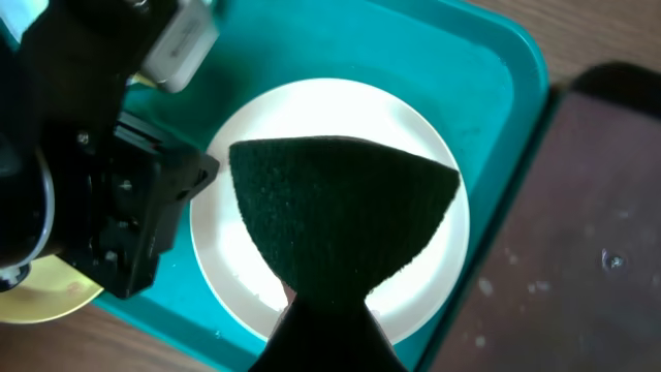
**According to the camera on the gripper, do we move up or down to point at the plate located at <315, 106>?**
up

**Along the approach vector, what's the offset from the TCP to the plate located at <315, 106>?**
around 0.161m

**How far should the hand move laterally to line up with the plate located at <315, 106>?**
left: 0.009m

**To point my fingers straight at the dark green scouring sponge located at <345, 199>, up or down in my image?**
up

**Need depth of the dark green scouring sponge located at <345, 199> from the camera.**
around 0.073m

